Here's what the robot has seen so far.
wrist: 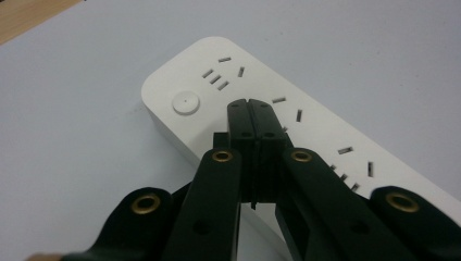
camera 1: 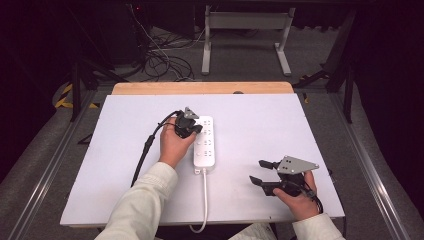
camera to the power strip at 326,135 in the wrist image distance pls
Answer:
119 millimetres
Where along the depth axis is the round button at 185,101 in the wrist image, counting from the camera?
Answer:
128 millimetres
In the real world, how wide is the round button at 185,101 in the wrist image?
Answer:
15 millimetres
